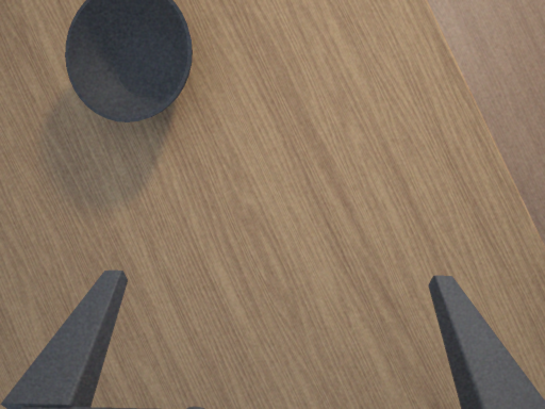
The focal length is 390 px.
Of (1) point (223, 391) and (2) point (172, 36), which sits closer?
(2) point (172, 36)

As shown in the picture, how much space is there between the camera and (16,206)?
407 millimetres

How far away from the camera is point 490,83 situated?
113.2 cm

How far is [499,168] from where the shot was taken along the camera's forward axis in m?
0.321

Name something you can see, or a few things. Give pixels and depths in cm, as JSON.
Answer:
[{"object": "bowl", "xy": [128, 56], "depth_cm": 36.9}]

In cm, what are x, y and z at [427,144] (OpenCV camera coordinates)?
(13.0, -5.0, 33.0)

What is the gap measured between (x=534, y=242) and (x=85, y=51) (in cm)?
41.9

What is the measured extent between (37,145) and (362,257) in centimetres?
33.7

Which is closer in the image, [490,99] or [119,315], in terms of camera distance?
[119,315]

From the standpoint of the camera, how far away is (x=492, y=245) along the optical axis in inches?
12.84

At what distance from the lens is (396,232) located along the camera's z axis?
339 mm

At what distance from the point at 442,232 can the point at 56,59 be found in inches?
15.59

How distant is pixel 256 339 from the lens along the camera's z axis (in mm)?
369

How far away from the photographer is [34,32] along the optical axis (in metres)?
0.389

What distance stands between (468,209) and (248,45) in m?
0.237

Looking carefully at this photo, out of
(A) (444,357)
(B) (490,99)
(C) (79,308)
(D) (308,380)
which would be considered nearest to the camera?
(C) (79,308)

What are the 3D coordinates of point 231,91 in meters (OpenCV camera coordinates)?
(-0.037, -0.103, 0.357)

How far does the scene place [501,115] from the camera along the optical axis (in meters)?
1.132
